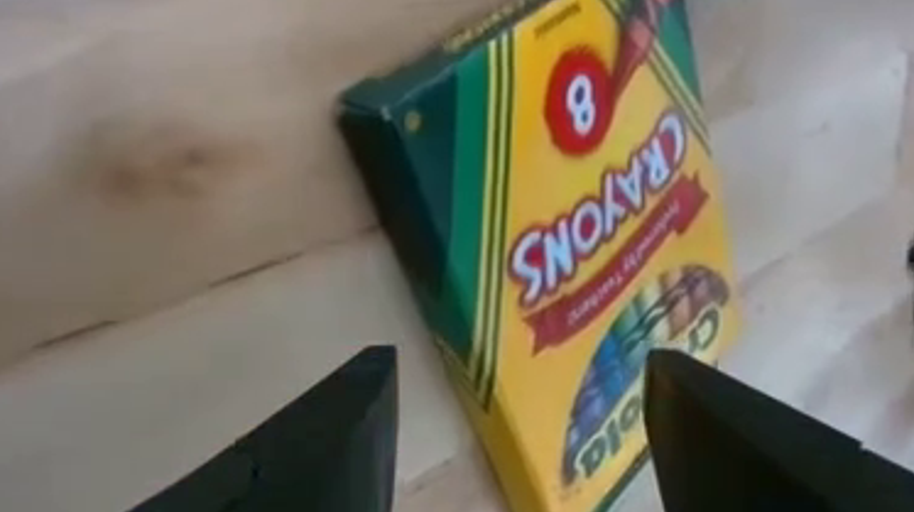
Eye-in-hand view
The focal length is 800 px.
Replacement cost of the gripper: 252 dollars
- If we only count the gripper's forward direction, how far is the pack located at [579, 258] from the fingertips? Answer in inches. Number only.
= 1.2
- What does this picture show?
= A yellow and green box of crayons lies on a light wooden surface, with two dark gripper fingers in front of it.
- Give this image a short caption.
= Crayon box near gripper fingers
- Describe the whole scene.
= A yellow and green crayon box lies at an angle on a pale wooden surface with visible seams and a brown knot. Two dark gripper fingers reach in from the bottom of the view, one of them overlapping the box. A small dark object is just visible at the right edge.
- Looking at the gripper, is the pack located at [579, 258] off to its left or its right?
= right
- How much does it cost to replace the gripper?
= Replacing the gripper costs 252 dollars.
